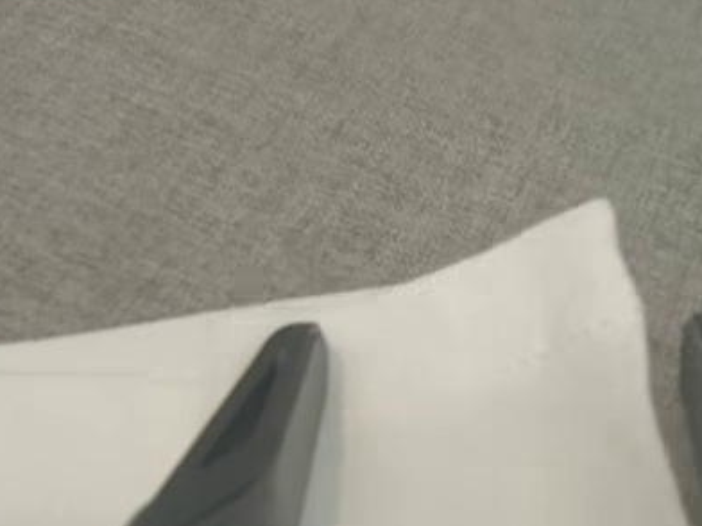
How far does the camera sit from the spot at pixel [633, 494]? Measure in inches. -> 4.2 inches.
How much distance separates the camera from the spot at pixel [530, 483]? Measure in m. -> 0.109 metres.
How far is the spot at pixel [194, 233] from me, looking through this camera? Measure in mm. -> 143 millimetres.
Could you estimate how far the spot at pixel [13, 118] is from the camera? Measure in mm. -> 165 millimetres.
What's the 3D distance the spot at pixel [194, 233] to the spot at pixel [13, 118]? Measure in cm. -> 4.5 centimetres.
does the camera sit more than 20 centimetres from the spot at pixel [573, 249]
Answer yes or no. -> No.
